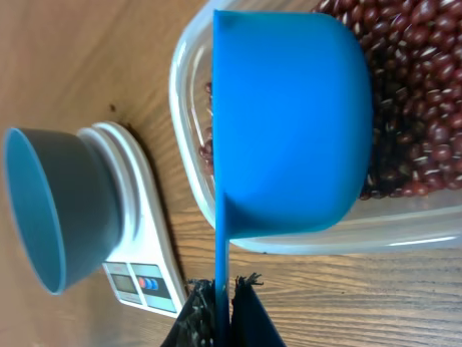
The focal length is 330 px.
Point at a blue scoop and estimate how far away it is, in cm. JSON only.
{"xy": [303, 148], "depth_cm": 9.3}
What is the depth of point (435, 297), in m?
0.169
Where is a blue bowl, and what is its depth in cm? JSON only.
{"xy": [62, 195], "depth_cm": 26.2}
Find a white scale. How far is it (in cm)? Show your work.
Position in the image: (140, 266)
Edges: (100, 122), (154, 312)
Span in pixels = sqrt((154 - 100)^2 + (312 - 122)^2) = 198 px
True span ≈ 21.8 cm
Distance = focal length * true span / span in pixels = 330 * 21.8 / 198 = 36.3 cm
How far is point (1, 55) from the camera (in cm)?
63.7
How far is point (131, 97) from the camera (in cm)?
34.3
